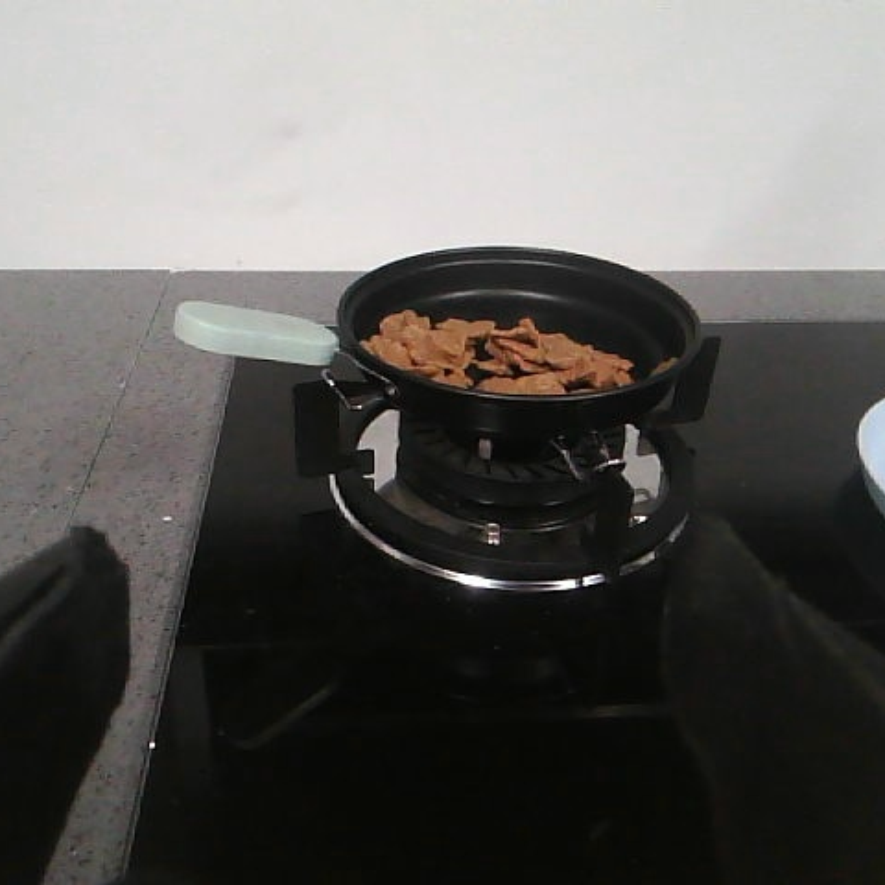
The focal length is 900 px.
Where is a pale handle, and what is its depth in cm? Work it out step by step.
Position in the image: (229, 330)
Edge pixels: (176, 322), (336, 347)
Size in pixels = √((336 − 176)² + (347 − 322)²) = 162 px
Actual size ≈ 6.2 cm
Distance from the camera = focal length × actual size / size in pixels = 900 × 6.2 / 162 = 34.4 cm
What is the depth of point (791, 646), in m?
0.086
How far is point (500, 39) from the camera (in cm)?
60.4
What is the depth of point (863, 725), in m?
0.077
